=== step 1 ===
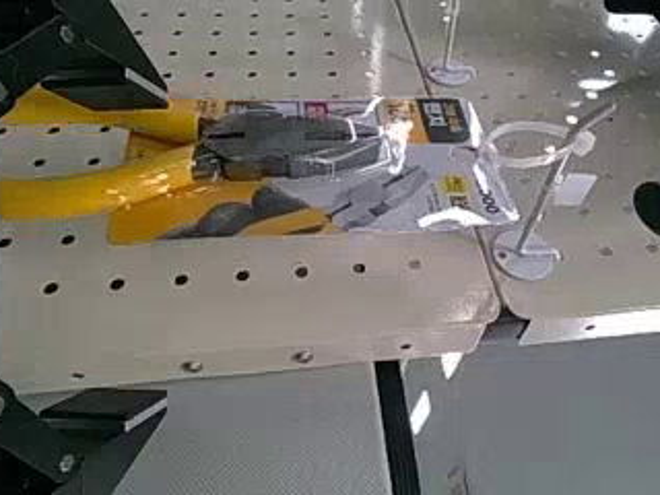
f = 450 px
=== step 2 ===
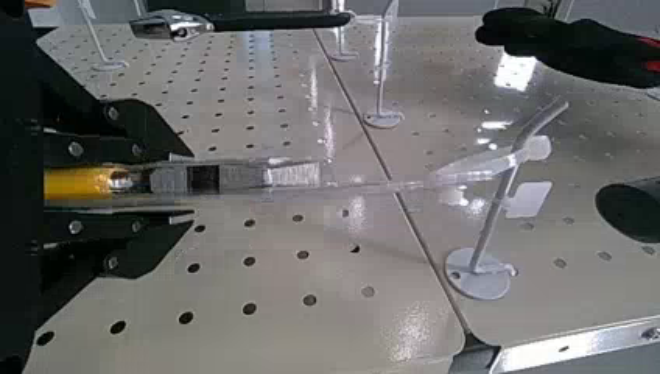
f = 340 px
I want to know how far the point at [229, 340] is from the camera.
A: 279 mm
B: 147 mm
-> B: 147 mm
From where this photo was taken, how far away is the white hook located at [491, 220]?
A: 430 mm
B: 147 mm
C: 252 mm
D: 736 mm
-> B: 147 mm
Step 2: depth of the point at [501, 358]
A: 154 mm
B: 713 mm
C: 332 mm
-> A: 154 mm
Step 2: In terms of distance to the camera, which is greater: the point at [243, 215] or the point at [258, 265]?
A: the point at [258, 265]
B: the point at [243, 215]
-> B: the point at [243, 215]
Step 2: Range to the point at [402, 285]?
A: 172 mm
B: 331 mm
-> A: 172 mm
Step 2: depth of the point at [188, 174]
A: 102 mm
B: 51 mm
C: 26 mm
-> A: 102 mm
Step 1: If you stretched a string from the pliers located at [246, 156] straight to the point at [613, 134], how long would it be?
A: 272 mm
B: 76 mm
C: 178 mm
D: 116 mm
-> A: 272 mm
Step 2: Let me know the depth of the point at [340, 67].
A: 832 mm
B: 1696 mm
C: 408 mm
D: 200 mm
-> C: 408 mm
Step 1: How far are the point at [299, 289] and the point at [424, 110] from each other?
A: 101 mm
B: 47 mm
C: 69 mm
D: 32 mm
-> A: 101 mm
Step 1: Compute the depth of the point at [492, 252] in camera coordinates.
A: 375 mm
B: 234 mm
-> B: 234 mm
